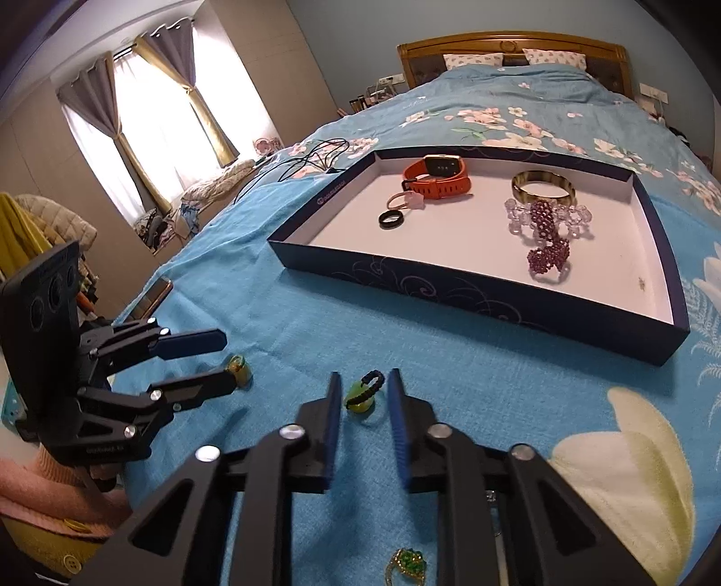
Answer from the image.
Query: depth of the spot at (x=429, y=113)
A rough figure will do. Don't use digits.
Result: sixty-seven centimetres
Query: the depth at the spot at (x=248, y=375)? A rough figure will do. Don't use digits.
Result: seventeen centimetres
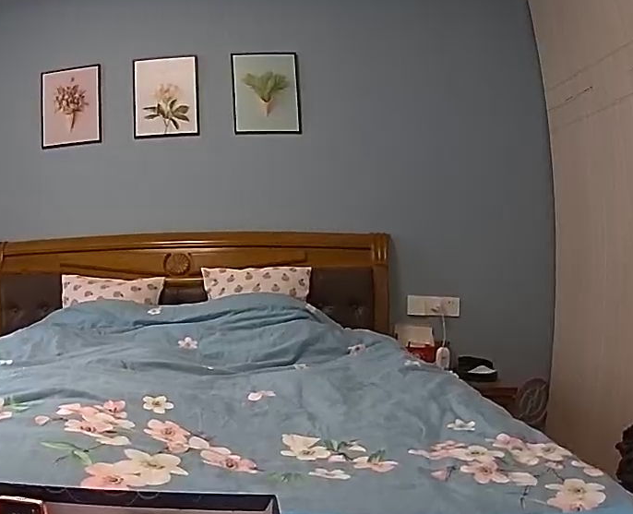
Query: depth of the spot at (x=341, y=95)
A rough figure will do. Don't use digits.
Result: two hundred fifty-seven centimetres
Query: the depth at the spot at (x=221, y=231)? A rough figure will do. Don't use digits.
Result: two hundred forty-seven centimetres
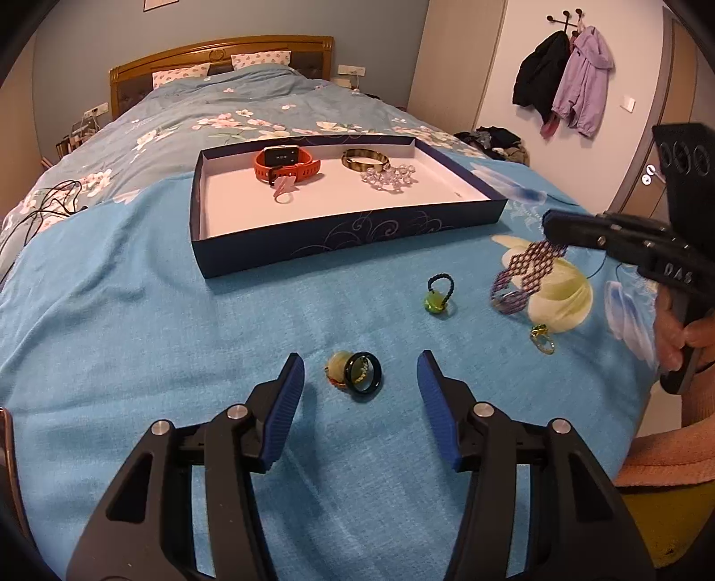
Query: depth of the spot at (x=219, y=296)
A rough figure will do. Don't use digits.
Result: sixteen centimetres
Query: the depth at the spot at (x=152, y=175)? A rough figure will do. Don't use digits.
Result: thirty-six centimetres
